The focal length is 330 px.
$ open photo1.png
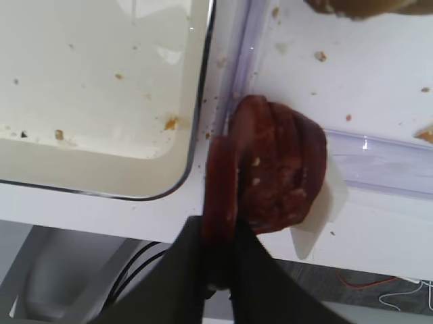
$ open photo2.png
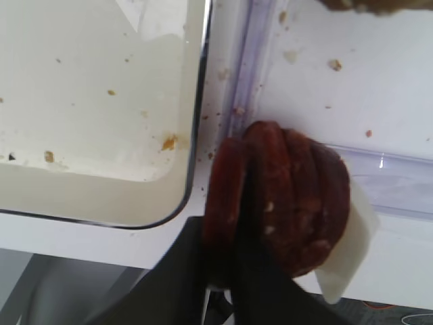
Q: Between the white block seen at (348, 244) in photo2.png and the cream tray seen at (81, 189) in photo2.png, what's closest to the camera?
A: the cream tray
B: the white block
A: B
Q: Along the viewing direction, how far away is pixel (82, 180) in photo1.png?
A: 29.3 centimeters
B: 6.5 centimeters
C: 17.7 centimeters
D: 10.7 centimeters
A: C
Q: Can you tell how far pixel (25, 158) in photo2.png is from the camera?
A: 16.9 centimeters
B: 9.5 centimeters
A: A
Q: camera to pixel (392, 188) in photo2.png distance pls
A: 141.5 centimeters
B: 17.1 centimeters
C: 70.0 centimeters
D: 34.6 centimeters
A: B
